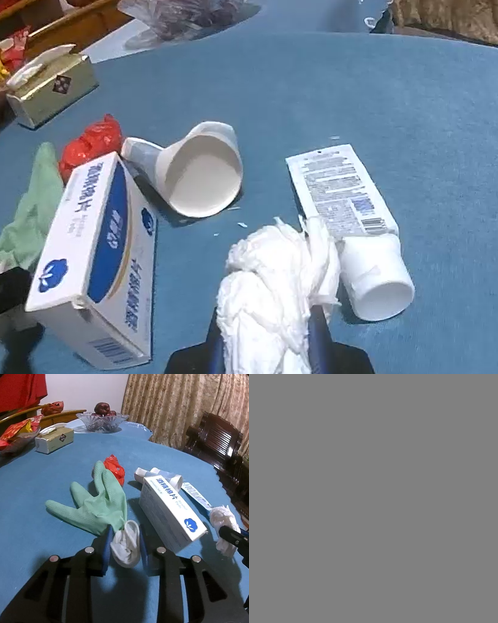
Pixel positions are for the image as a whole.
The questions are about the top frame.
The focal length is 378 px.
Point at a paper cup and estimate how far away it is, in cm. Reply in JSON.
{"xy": [200, 170], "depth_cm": 21.0}
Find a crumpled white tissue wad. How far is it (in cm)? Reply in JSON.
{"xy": [274, 312], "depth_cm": 11.1}
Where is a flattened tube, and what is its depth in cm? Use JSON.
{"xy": [347, 208], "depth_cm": 19.9}
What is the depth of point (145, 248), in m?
0.196
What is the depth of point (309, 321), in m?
0.110
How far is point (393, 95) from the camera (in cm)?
28.9
